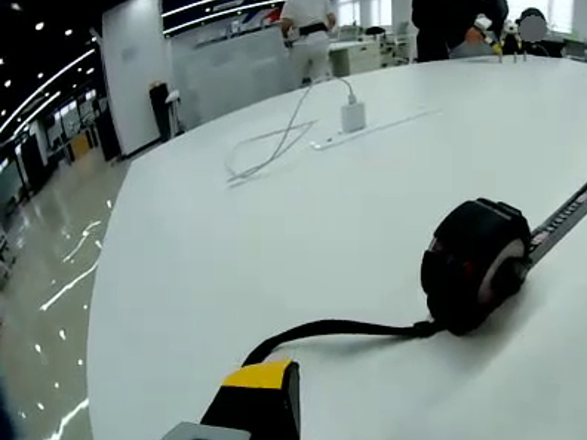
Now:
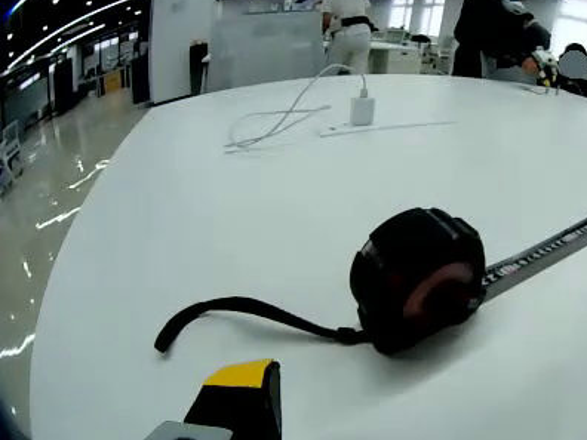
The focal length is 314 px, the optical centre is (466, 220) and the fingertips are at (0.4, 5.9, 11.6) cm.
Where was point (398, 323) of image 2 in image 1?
[472, 306]
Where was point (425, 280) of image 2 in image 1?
[493, 263]
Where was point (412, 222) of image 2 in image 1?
[470, 215]
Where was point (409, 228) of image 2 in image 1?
[469, 221]
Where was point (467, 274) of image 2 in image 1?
[520, 249]
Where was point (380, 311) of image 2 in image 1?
[451, 300]
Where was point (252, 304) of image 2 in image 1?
[326, 325]
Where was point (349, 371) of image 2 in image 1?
[430, 362]
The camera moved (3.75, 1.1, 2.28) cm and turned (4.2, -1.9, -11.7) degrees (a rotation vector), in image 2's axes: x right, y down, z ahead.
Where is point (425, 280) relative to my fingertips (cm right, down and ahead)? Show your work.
Same point in image 1: (493, 263)
Lens distortion: small
With the camera's turn undone = (493, 263) rotated by (-4.2, 1.9, 11.7) degrees = (492, 292)
Parallax in x = 492 − 425 = 67 px
Pixels from centre = 492 − 466 = 26 px
Depth = (focal length × move right − pixels from centre × move ahead) / parallax = (314 × 3.75 − 26 × 2.28) / 67 = (1177.5 − 59.28) / 67 = 1118.22 / 67 = 16.7 cm
Right of the camera = (x − centre x) × depth / focal length = (425 − 466) × 16.7 / 314 = -2.2 cm
Down from the camera = (y − centre y) × depth / focal length = (280 − 220) × 16.7 / 314 = 3.2 cm
From the fingertips = (right, down, depth) − fingertips = (-2.2, 3.2, 16.7) − (0.4, 5.9, 11.6) = (-2.6, -2.7, 5.1) cm
Between the fingers? no
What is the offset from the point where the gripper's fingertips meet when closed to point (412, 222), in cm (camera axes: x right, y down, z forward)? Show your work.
Same point in image 1: (470, 215)
Lens distortion: small
With the camera's turn undone = (470, 215) rotated by (-4.2, 1.9, 11.7) degrees = (479, 240)
Parallax in x = 479 − 412 = 67 px
Pixels from centre = 479 − 466 = 13 px
Depth = (focal length × move right − pixels from centre × move ahead) / parallax = (314 × 3.75 − 13 × 2.28) / 67 = (1177.5 − 29.64) / 67 = 1147.86 / 67 = 17.1 cm
Right of the camera = (x − centre x) × depth / focal length = (412 − 466) × 17.1 / 314 = -2.9 cm
Down from the camera = (y − centre y) × depth / focal length = (222 − 220) × 17.1 / 314 = 0.1 cm
From the fingertips = (right, down, depth) − fingertips = (-2.9, 0.1, 17.1) − (0.4, 5.9, 11.6) = (-3.3, -5.8, 5.5) cm
Between the fingers? no
